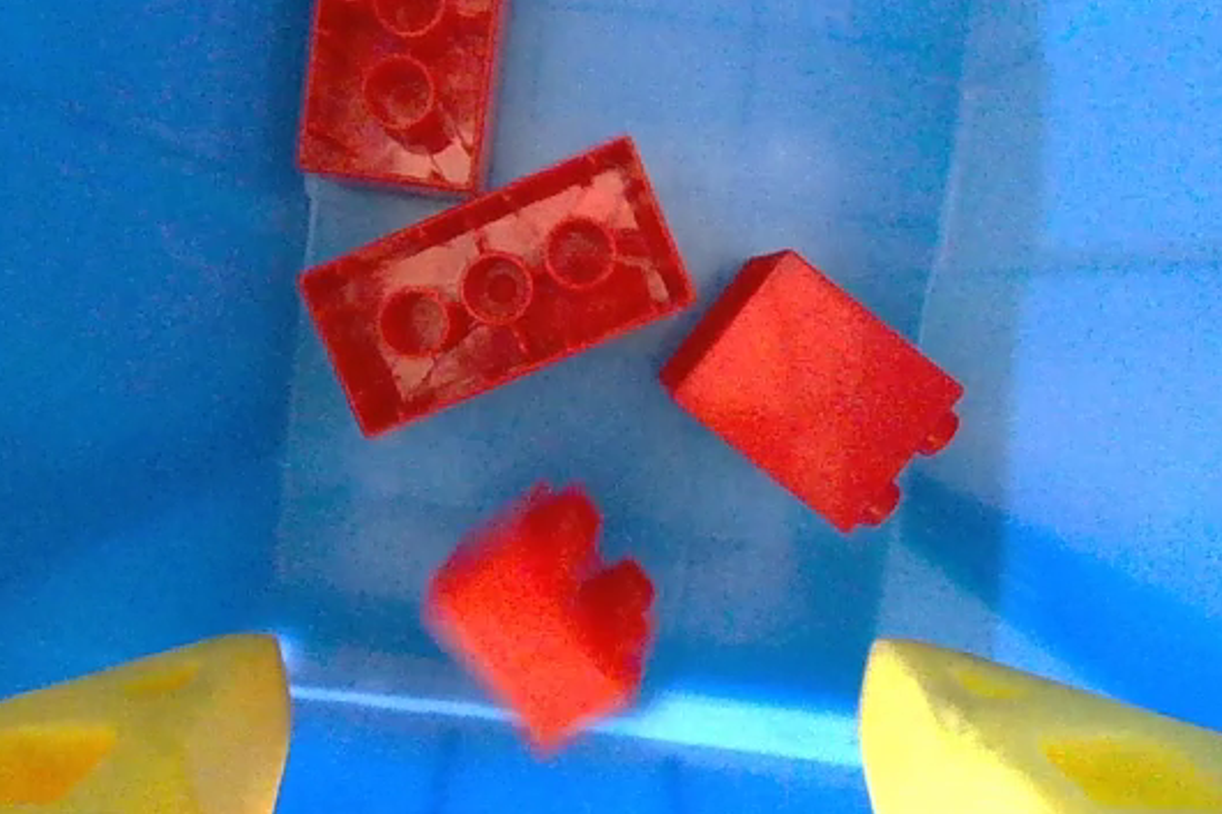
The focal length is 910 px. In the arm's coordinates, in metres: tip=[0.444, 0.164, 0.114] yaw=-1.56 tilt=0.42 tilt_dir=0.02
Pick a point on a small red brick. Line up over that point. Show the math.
Small red brick: at (547, 614)
Spot straight below the gripper: (575, 605)
Offset right in the image ≈ -0.003 m
Offset up in the image ≈ -0.001 m
Image right, in the arm's axes = (cos(yaw), sin(yaw)) = (cos(-1.56), sin(-1.56)) = (0.011, -1.000)
Image up, in the arm's axes = (-sin(yaw), cos(yaw)) = (1.000, 0.011)
Move = offset right · image right + offset up · image up = -0.003 · (0.011, -1.000) + (-0.001) · (1.000, 0.011) = (-0.001, 0.003) m
Target = tip + move = (0.444, 0.164) + (-0.001, 0.003) = (0.443, 0.167) m
Distance to move = √((-0.001)² + 0.003²) = 0.003 m
Lined up before the move (within 0.02 m)? 0.003 < 0.02, so yes
